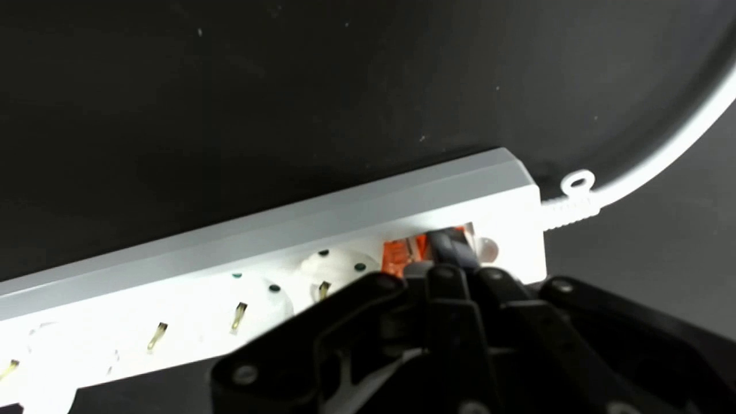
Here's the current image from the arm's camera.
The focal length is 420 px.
sensor-to-point at (241, 50) distance: 16.4 centimetres
sensor-to-point at (112, 389) distance: 26.5 centimetres
sensor-to-point at (349, 342) distance: 10.4 centimetres
